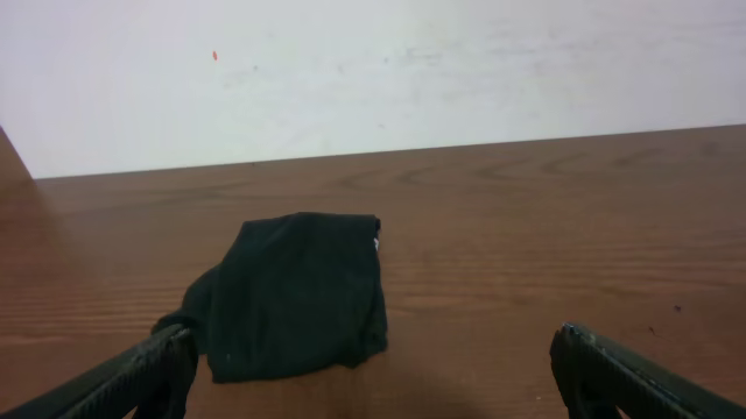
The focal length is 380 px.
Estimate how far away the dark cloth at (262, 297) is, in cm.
32.3
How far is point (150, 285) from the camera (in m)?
0.37
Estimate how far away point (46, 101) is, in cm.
55.9
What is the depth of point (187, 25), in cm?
51.4
